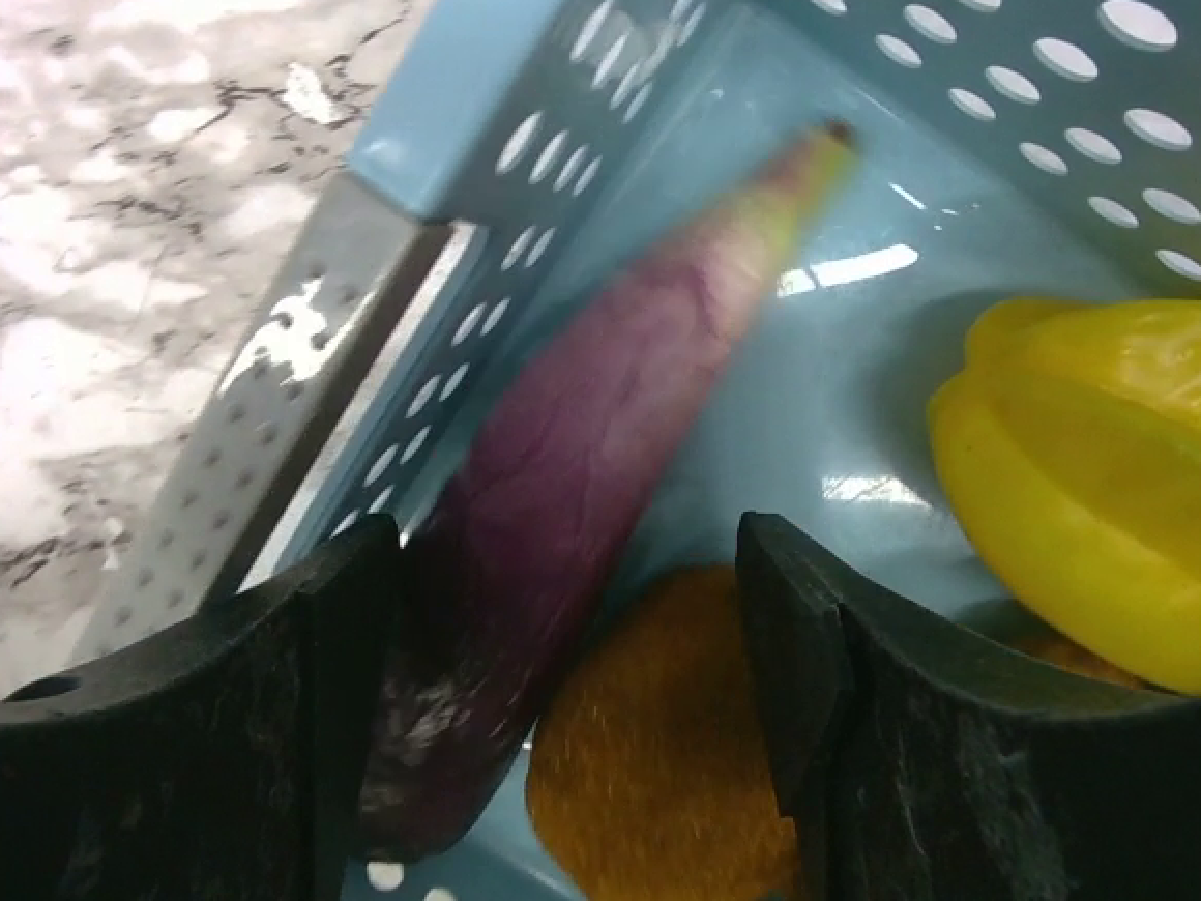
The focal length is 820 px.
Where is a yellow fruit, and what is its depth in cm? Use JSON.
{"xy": [1100, 487], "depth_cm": 12.4}
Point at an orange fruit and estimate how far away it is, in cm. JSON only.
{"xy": [655, 754], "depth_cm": 13.9}
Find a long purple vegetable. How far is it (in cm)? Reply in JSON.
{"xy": [582, 446], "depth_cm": 13.8}
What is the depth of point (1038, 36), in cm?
10.2
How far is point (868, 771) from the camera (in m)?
0.08
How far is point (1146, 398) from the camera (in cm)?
11.9
